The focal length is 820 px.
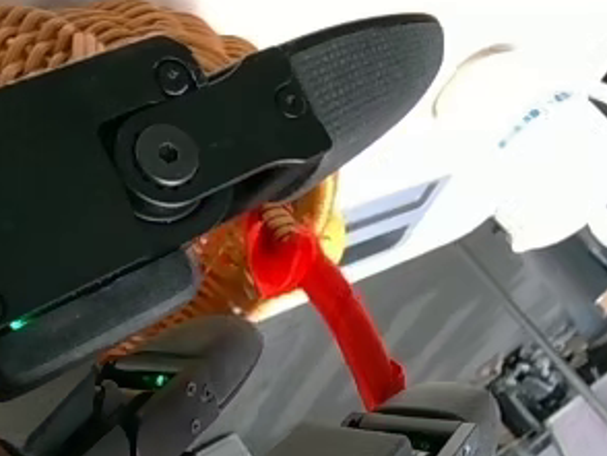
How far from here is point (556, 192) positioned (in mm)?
446

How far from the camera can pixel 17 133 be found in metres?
0.080

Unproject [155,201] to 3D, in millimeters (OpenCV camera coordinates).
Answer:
(-15, -3, 84)

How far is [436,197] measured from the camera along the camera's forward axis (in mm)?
632

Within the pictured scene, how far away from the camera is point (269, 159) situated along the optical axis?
9.3 centimetres

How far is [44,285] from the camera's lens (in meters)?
0.077

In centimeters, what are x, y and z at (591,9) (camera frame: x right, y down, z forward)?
(19.1, -14.4, 55.6)

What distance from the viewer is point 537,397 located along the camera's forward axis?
15.087 ft

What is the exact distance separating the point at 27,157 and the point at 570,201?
41.7cm

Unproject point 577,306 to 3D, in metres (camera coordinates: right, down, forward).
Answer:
(0.547, 0.157, 1.606)

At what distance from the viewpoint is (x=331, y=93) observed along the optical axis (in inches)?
3.98

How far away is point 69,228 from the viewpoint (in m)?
0.080

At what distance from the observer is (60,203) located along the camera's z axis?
0.080 meters
